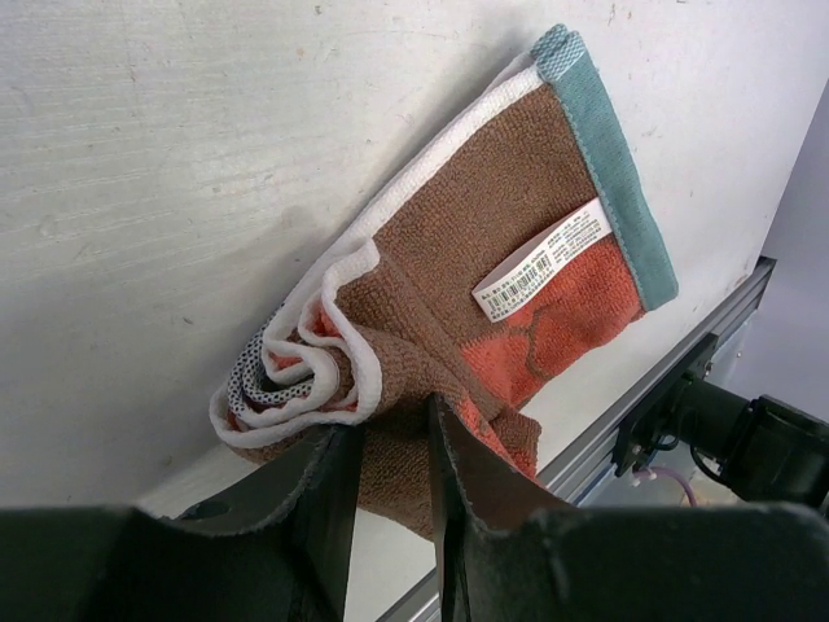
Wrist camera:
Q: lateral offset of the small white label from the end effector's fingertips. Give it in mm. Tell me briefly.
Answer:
Should be 42 mm right.
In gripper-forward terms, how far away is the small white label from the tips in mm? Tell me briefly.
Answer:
Close to 46 mm.
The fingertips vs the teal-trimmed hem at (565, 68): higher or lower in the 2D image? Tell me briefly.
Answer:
In the 2D image, the fingertips appear lower than the teal-trimmed hem at (565, 68).
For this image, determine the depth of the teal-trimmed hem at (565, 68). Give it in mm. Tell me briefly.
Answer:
155 mm from the camera.
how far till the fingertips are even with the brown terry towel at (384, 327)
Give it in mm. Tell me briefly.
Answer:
Around 12 mm forward.
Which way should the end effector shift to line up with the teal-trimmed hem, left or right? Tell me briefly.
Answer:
For the teal-trimmed hem, it's right.
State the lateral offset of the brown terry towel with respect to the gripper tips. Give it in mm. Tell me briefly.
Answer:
It comes to 3 mm left.
